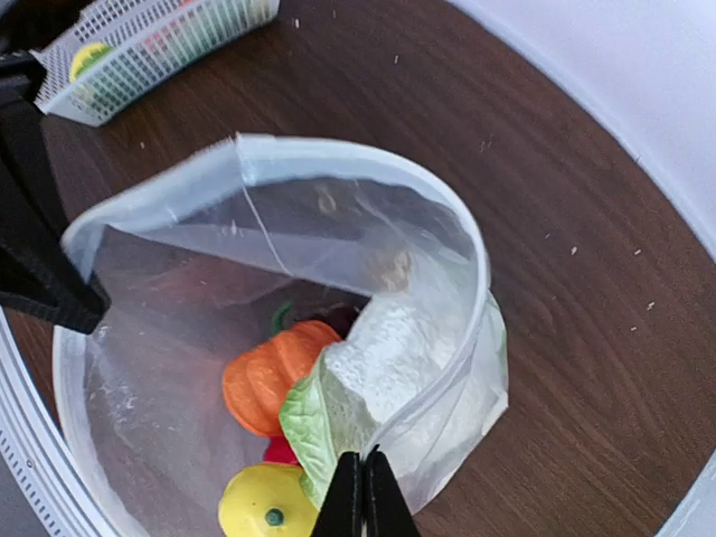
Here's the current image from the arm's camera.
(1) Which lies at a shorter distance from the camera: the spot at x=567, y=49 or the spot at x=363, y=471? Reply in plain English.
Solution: The spot at x=363, y=471 sits closer.
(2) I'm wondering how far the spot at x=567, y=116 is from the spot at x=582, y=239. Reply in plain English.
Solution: It's about 0.147 m.
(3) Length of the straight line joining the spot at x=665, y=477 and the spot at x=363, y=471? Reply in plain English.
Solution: It's about 0.429 m.
